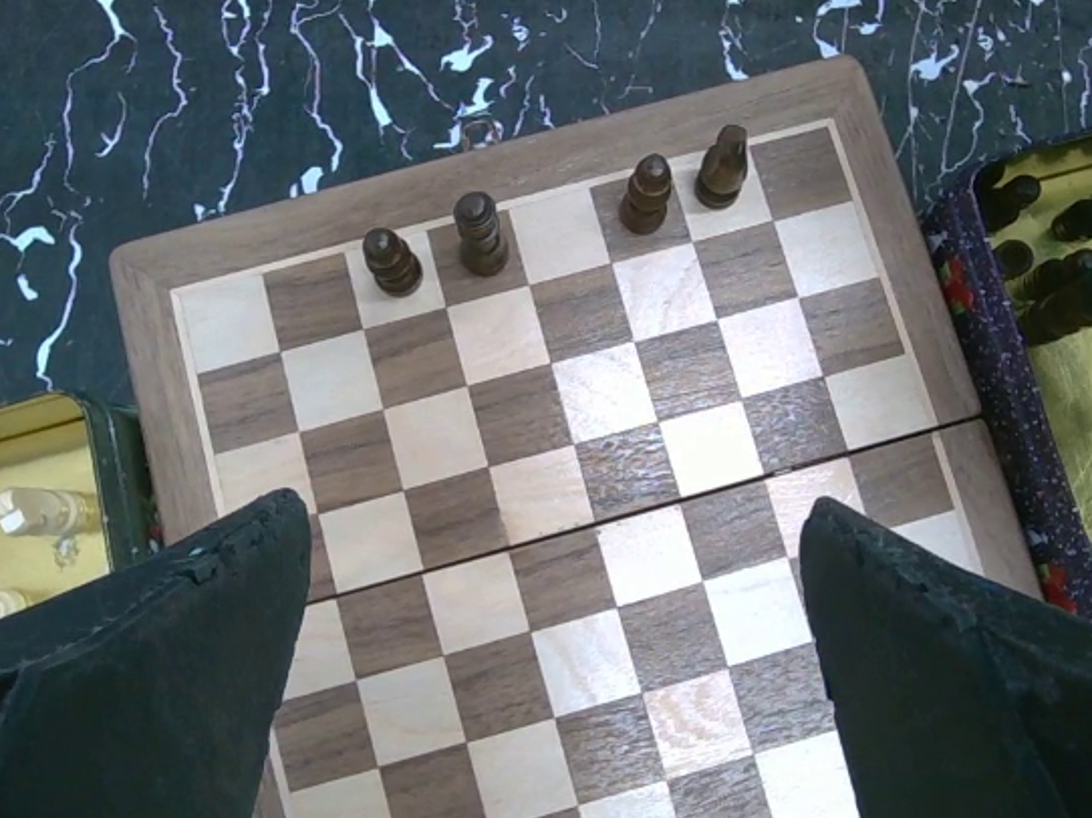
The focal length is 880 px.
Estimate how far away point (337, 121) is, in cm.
34.8
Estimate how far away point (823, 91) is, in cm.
32.4
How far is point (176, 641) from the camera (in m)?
0.098
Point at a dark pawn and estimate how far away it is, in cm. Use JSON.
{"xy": [722, 172], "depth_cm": 29.1}
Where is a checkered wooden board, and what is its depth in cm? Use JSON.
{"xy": [520, 403], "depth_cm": 30.7}
